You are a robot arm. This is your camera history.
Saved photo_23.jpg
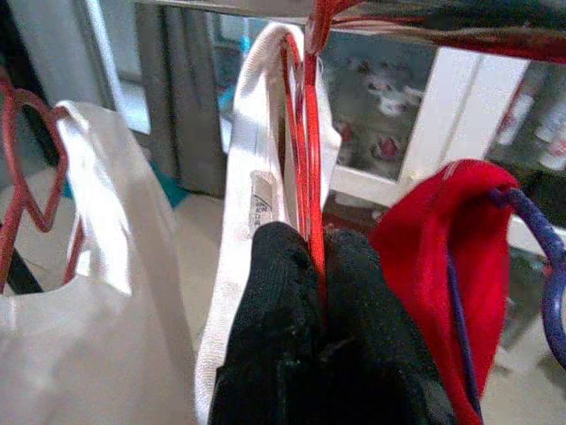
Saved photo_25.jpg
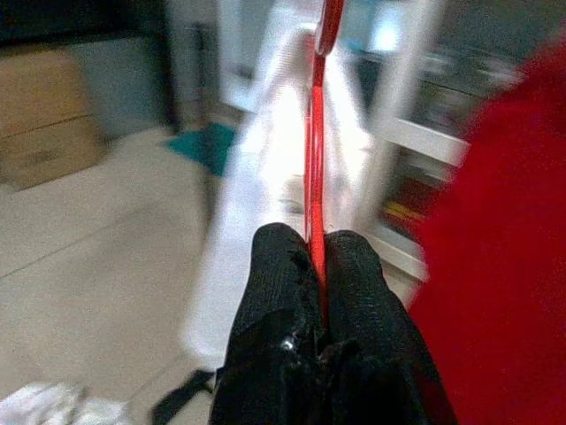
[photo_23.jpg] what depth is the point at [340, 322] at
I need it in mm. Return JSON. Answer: {"estimate_mm": 65}
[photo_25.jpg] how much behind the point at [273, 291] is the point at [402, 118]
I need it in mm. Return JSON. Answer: {"estimate_mm": 824}
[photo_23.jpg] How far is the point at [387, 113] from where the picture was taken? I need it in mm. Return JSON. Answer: {"estimate_mm": 699}
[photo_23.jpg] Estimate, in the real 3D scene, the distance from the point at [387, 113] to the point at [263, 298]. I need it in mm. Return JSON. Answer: {"estimate_mm": 699}
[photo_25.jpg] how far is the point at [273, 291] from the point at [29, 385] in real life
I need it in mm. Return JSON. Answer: {"estimate_mm": 1006}
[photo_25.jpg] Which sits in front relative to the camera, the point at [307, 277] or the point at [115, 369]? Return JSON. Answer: {"estimate": "point at [307, 277]"}
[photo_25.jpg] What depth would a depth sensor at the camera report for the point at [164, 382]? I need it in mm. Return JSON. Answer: {"estimate_mm": 832}
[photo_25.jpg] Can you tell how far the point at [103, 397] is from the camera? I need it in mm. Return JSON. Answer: {"estimate_mm": 797}
